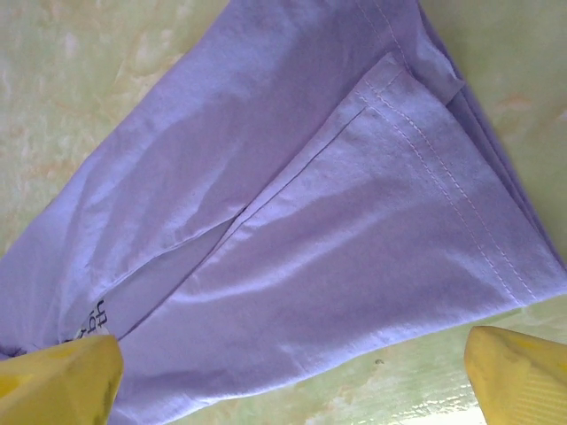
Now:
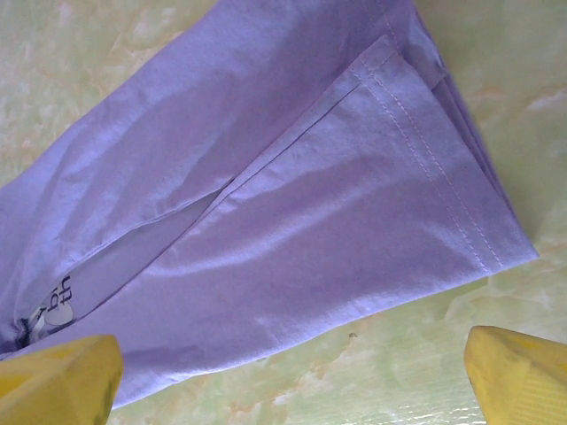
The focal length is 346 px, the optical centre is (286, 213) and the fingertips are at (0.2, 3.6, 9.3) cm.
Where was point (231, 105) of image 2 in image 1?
[237, 130]
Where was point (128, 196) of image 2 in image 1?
[147, 224]
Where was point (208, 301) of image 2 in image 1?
[233, 327]
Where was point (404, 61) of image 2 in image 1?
[413, 79]
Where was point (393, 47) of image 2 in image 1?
[400, 65]
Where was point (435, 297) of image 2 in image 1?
[463, 327]
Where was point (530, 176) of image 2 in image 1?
[565, 197]
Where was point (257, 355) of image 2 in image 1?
[284, 382]
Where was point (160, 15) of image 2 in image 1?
[160, 38]
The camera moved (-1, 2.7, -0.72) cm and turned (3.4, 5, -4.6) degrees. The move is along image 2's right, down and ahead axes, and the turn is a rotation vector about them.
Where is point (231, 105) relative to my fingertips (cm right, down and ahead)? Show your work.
In image 1: (237, 130)
Lens distortion: small
Corrected for the turn = (237, 130) rotated by (-3.4, -5, 4.6) degrees = (213, 145)
Shift in y = 145 − 105 = 40 px
Pixels from centre = 145 − 213 = -68 px
Depth = (focal length × move down − pixels from centre × move ahead) / shift = (346 × 2.7 − (-68) × (-0.72)) / 40 = (934.2 − 48.96) / 40 = 885.24 / 40 = 22.1 cm
Right of the camera = (x − centre x) × depth / focal length = (231 − 286) × 22.1 / 346 = -3.5 cm
Down from the camera = (y − centre y) × depth / focal length = (105 − 213) × 22.1 / 346 = -6.9 cm
From the fingertips = (right, down, depth) − fingertips = (-3.5, -6.9, 22.1) − (0.2, 3.6, 9.3) = (-3.7, -10.5, 12.8) cm
Between the fingers? no
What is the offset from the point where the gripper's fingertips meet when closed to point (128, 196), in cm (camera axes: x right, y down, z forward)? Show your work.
In image 1: (147, 224)
Lens distortion: small
Corrected for the turn = (147, 224) rotated by (-3.4, -5, 4.6) degrees = (109, 233)
Shift in y = 233 − 196 = 37 px
Pixels from centre = 233 − 213 = 20 px
Depth = (focal length × move down − pixels from centre × move ahead) / shift = (346 × 2.7 − 20 × (-0.72)) / 37 = (934.2 − (-14.4)) / 37 = 948.6 / 37 = 25.6 cm
Right of the camera = (x − centre x) × depth / focal length = (128 − 286) × 25.6 / 346 = -11.7 cm
Down from the camera = (y − centre y) × depth / focal length = (196 − 213) × 25.6 / 346 = -1.3 cm
From the fingertips = (right, down, depth) − fingertips = (-11.7, -1.3, 25.6) − (0.2, 3.6, 9.3) = (-11.9, -4.9, 16.3) cm
Between the fingers? no
